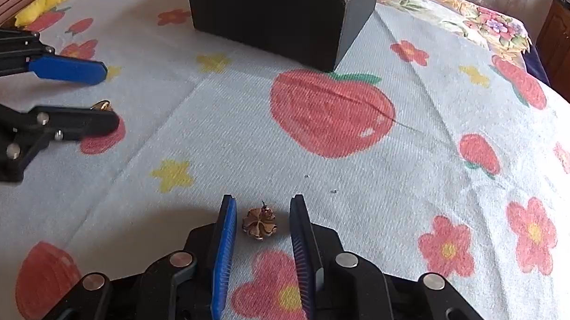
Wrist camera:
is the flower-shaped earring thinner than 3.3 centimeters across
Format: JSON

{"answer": true}

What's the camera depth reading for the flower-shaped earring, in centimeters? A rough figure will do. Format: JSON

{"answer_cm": 12}

